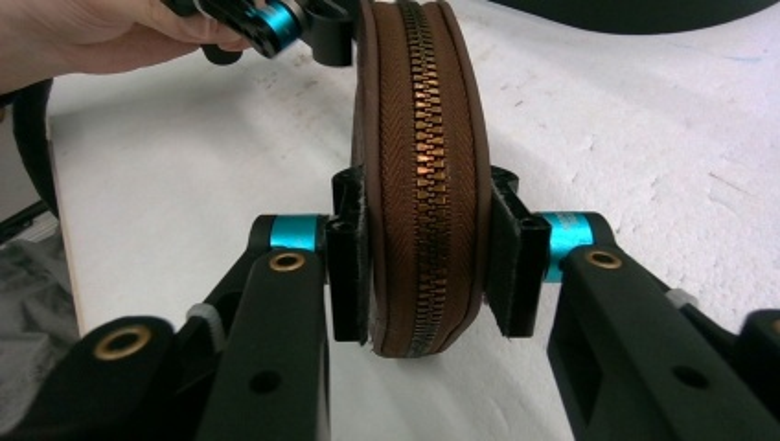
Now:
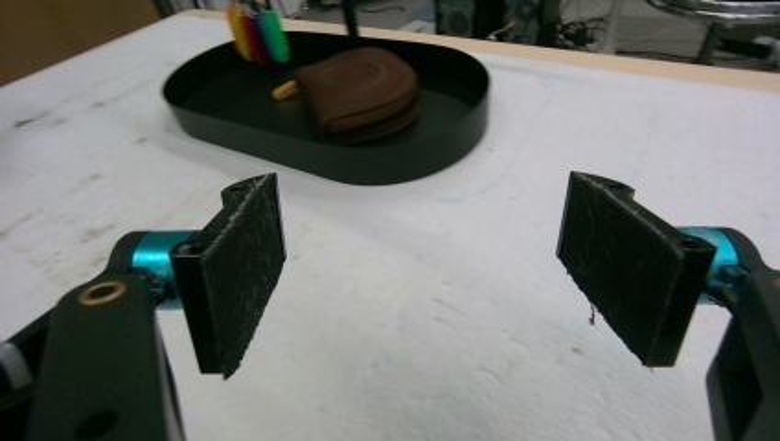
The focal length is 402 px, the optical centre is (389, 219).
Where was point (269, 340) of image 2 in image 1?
hidden
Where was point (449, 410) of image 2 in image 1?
[724, 301]
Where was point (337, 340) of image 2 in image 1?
[570, 196]
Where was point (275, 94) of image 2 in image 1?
out of view
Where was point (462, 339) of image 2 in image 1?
[750, 225]
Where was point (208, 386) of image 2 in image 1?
hidden
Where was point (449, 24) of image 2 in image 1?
out of view
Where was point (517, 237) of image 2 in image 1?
out of view
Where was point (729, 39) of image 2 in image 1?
out of view
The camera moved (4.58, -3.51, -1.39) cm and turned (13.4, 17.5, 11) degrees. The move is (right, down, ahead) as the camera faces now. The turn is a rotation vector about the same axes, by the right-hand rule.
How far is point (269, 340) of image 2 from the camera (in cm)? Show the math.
Same point in image 1: hidden, so can't triangulate
Depth by eye ≈ 19.0 cm
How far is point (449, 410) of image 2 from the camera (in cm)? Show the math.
Same point in image 1: (724, 301)
Lens distortion: small
Without the rotation = (724, 301) rotated by (-13.4, -17.5, -11) degrees = (581, 332)
Parallax in x = 581 − 449 = 132 px
Pixels from centre = 581 − 389 = 192 px
Depth = (focal length × move right − pixels from centre × move ahead) ÷ parallax = (402 × 4.58 − 192 × (-1.39)) ÷ 132 = (1841.16 − (-266.88)) ÷ 132 = 2108.04 ÷ 132 = 16.0 cm
